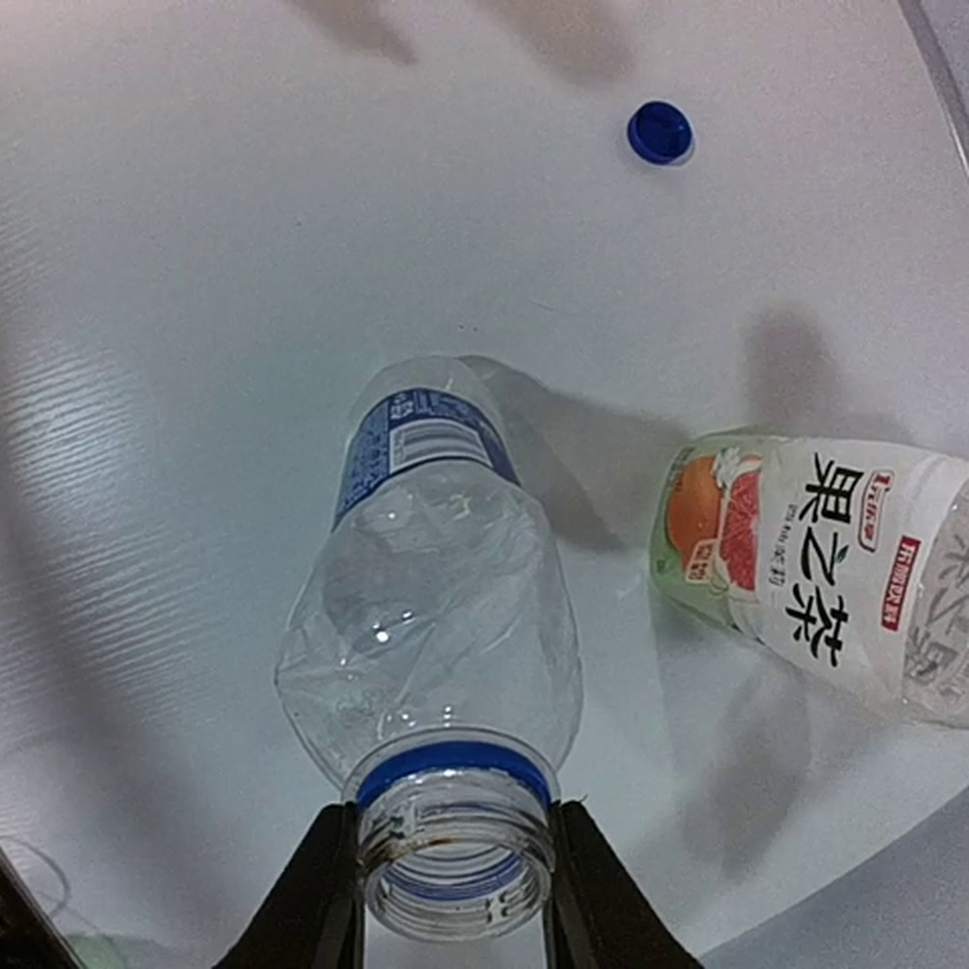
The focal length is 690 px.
Is the blue cap at (657, 130) to be moved right or left in the image to line up with the gripper, which stays still?
A: left
B: right
A
If someone slid the bottle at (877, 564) over to the blue cap at (657, 130), would it travel up or down in the frame?
A: up
B: down
A
For the blue label to end up at the blue cap at (657, 130), does it shift right or left?
A: right
B: left
A
Is the bottle offset to the right relative to the end effector?
A: No
B: Yes
B
